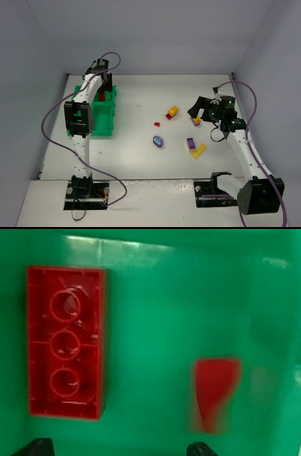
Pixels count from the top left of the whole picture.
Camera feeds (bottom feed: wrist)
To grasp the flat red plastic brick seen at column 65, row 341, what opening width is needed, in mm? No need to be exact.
Just about 32 mm.
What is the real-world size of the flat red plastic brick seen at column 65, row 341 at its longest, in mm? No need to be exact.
Probably 63 mm.
